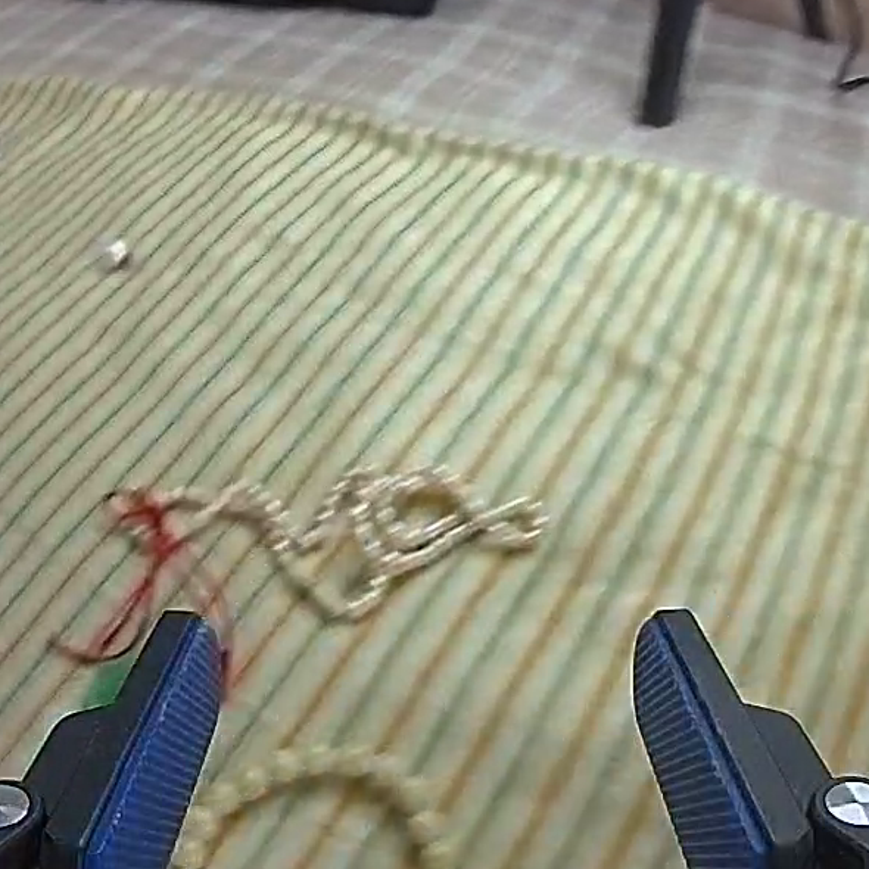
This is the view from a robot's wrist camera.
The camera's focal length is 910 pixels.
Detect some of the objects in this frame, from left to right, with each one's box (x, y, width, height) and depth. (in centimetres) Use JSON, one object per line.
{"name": "red string", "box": [52, 489, 182, 203], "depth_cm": 22.8}
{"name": "pearl necklace", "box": [158, 465, 390, 157], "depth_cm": 21.7}

